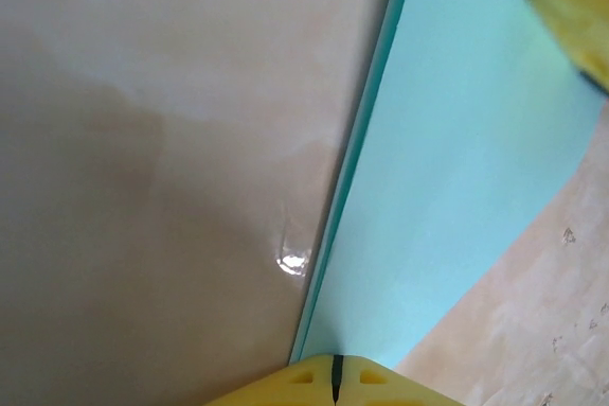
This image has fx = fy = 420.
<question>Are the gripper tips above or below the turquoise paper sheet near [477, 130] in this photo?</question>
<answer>below</answer>
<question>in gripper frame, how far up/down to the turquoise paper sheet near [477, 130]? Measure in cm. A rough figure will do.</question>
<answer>up by 5 cm</answer>
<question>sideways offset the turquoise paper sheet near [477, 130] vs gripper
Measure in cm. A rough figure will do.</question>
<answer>right by 3 cm</answer>
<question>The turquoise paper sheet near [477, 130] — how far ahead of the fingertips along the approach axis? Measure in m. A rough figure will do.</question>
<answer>0.03 m</answer>
